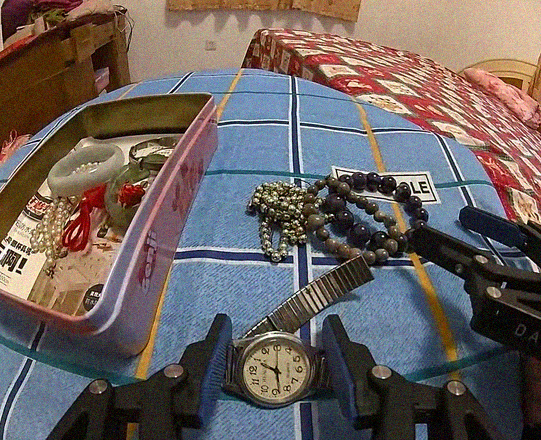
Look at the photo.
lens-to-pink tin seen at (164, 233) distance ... 130 mm
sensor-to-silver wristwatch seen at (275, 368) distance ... 97 mm
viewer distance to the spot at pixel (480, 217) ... 154 mm
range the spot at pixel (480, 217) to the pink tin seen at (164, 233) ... 218 mm
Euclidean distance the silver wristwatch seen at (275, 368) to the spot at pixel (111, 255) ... 117 mm
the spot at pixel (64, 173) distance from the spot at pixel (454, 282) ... 313 mm
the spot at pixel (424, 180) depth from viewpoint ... 208 mm
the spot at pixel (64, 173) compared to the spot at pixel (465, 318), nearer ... the spot at pixel (465, 318)
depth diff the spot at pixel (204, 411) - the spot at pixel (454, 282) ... -72 mm
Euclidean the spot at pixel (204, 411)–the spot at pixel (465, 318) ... 145 mm
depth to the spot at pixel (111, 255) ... 140 mm
